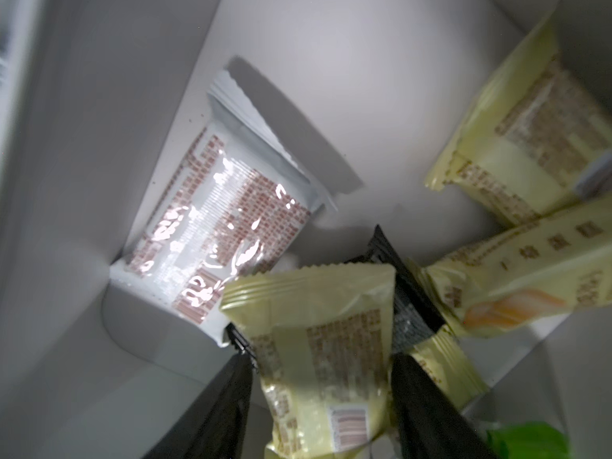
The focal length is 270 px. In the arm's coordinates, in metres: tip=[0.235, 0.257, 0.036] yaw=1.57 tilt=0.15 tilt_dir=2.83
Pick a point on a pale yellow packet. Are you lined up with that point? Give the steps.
Pale yellow packet: pixel (306, 341)
Going straight down, the gripper lands at: (326, 368)
Offset right in the image ~ -0.007 m
Offset up in the image ~ 0.021 m
Image right, in the arm's axes = (cos(yaw), sin(yaw)) = (cos(1.57), sin(1.57)) = (0.001, 1.000)
Image up, in the arm's axes = (-sin(yaw), cos(yaw)) = (-1.000, 0.001)
Move = offset right * image right + offset up * image up = -0.007 * (0.001, 1.000) + 0.021 * (-1.000, 0.001) = (-0.021, -0.007) m
New position = tip + move = (0.235, 0.257) + (-0.021, -0.007) = (0.214, 0.250) m
Distance to move = sqrt((-0.021)**2 + (-0.007)**2) = 0.022 m
Lined up (within 0.02 m)? 0.022 >= 0.02, so no
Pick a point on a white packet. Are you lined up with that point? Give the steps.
White packet: pixel (237, 205)
Going straight down, the gripper lands at: (326, 368)
Offset right in the image ~ -0.028 m
Offset up in the image ~ 0.055 m
Image right, in the arm's axes = (cos(yaw), sin(yaw)) = (cos(1.57), sin(1.57)) = (0.001, 1.000)
Image up, in the arm's axes = (-sin(yaw), cos(yaw)) = (-1.000, 0.001)
Move = offset right * image right + offset up * image up = -0.028 * (0.001, 1.000) + 0.055 * (-1.000, 0.001) = (-0.055, -0.028) m
New position = tip + move = (0.235, 0.257) + (-0.055, -0.028) = (0.180, 0.229) m
Distance to move = sqrt((-0.055)**2 + (-0.028)**2) = 0.062 m
Lined up (within 0.02 m)? 0.062 >= 0.02, so no
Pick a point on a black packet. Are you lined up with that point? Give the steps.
Black packet: pixel (419, 321)
Going straight down, the gripper lands at: (326, 368)
Offset right in the image ~ 0.034 m
Offset up in the image ~ 0.014 m
Image right, in the arm's axes = (cos(yaw), sin(yaw)) = (cos(1.57), sin(1.57)) = (0.001, 1.000)
Image up, in the arm's axes = (-sin(yaw), cos(yaw)) = (-1.000, 0.001)
Move = offset right * image right + offset up * image up = 0.034 * (0.001, 1.000) + 0.014 * (-1.000, 0.001) = (-0.014, 0.034) m
New position = tip + move = (0.235, 0.257) + (-0.014, 0.034) = (0.221, 0.291) m
Distance to move = sqrt((-0.014)**2 + 0.034**2) = 0.037 m
Lined up (within 0.02 m)? 0.037 >= 0.02, so no
